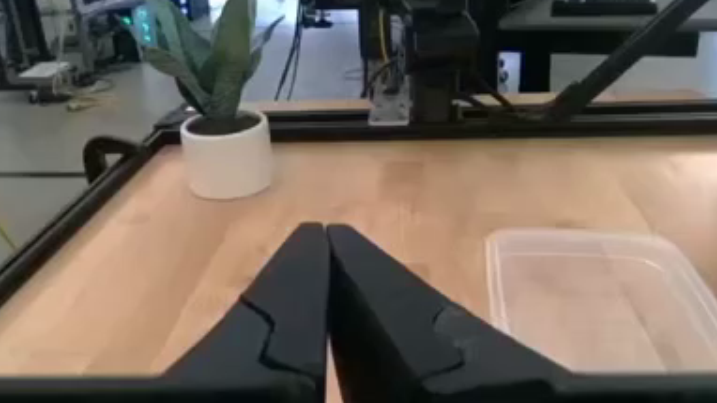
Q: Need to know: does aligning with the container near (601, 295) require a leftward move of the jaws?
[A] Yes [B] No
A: [B]
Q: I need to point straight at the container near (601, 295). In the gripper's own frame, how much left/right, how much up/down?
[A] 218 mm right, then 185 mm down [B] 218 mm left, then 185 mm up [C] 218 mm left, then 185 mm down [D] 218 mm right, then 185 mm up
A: [A]
